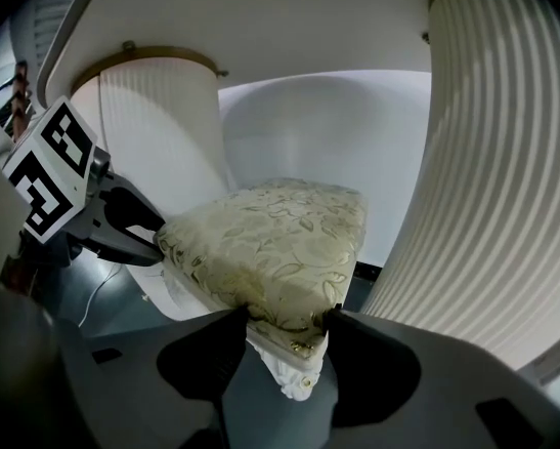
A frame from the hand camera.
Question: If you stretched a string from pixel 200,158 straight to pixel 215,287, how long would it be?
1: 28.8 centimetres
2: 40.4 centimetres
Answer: 1

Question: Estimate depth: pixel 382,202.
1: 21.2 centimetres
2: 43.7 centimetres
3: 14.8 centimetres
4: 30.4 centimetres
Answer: 2

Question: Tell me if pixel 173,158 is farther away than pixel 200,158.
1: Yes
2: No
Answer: 2

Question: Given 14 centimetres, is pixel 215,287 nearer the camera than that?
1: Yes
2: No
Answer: 1

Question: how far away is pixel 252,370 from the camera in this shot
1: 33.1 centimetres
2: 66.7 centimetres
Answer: 1

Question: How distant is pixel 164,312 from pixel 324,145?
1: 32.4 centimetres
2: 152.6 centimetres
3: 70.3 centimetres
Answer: 3

